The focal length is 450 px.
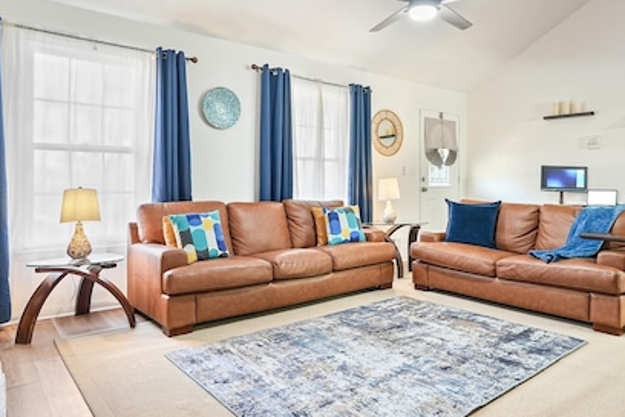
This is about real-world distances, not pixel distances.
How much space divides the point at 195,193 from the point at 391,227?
249 centimetres

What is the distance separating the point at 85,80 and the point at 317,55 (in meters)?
2.50

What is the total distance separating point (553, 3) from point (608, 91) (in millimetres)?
1281

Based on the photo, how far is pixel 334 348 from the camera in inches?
114

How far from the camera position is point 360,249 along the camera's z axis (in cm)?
428

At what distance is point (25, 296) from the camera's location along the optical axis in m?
3.65

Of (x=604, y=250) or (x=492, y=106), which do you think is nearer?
(x=604, y=250)

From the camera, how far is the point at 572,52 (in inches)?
223

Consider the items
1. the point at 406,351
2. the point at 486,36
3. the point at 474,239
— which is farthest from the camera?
the point at 486,36

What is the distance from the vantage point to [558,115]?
5814 millimetres

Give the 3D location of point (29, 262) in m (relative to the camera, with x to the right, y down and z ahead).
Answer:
(-2.23, 0.43, 3.63)

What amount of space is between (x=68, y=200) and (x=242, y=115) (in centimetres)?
194

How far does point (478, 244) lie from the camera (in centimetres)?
434

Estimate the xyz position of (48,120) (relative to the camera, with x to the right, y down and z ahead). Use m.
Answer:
(-2.13, -0.71, 3.70)

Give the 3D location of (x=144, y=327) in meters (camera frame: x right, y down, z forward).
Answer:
(-1.28, 0.91, 3.50)

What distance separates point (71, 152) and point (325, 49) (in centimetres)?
286

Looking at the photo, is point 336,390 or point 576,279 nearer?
point 336,390

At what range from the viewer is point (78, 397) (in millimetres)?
2345

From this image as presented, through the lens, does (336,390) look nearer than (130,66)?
Yes

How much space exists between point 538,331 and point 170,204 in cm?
311

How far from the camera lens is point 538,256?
12.0ft

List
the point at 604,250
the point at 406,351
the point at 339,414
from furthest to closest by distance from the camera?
the point at 604,250 > the point at 406,351 > the point at 339,414

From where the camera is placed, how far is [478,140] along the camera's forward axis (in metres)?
6.85
